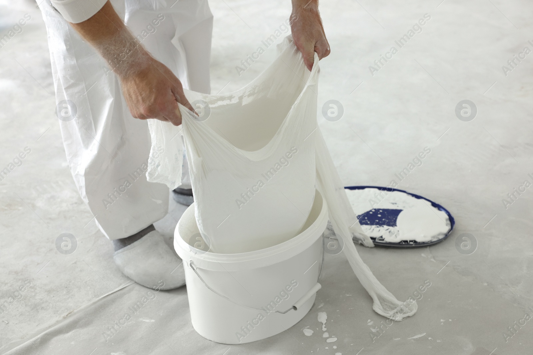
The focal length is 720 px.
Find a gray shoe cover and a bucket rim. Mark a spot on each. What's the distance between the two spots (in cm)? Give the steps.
Gray shoe cover: at (151, 263), depth ≈ 156.8 cm
Bucket rim: at (256, 254), depth ≈ 128.4 cm
Gap in the image plane ≈ 23.9 cm
Depth gap = 156.8 - 128.4 = 28.4 cm
Total distance = √(gap in the image plane² + depth gap²) = √(23.9² + 28.4²) = 37.1 cm
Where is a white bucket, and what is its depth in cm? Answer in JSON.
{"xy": [252, 281], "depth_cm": 131.3}
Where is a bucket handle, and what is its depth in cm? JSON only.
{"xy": [293, 306], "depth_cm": 138.3}
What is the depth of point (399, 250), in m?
1.604
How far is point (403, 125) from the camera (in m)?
2.185
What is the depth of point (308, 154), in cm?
134.5
